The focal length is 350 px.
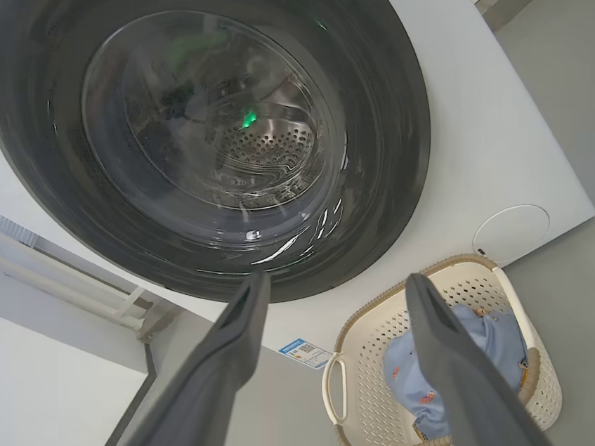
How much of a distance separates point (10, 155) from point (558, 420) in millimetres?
693

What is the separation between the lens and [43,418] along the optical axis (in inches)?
61.07

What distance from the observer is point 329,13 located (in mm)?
277

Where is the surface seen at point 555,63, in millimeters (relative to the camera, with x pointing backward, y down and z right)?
(-682, -345, 555)

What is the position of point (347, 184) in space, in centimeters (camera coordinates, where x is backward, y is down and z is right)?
(-40.0, -4.5, 5.9)

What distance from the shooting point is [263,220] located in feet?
1.667

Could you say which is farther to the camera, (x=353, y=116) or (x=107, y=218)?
(x=107, y=218)

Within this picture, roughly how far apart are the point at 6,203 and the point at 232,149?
1.032 ft

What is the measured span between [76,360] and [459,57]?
1.792 m

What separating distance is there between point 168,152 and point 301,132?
178 mm

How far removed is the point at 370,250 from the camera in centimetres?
43.8

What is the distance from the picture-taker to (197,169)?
1.583ft

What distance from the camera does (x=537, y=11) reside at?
0.835m

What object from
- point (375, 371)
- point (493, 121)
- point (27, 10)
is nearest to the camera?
point (27, 10)

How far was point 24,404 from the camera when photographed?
152.0 centimetres

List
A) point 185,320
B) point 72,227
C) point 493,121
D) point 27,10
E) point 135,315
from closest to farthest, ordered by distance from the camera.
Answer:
point 27,10 < point 493,121 < point 72,227 < point 185,320 < point 135,315

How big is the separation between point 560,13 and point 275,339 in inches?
39.50

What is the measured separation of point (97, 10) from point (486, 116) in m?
0.391

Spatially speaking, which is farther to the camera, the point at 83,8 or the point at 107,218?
the point at 107,218

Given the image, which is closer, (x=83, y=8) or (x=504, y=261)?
(x=83, y=8)

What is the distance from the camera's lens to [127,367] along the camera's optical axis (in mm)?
1562

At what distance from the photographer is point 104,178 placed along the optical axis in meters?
0.448

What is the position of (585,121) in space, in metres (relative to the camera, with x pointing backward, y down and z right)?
(-0.547, -0.179, 0.503)
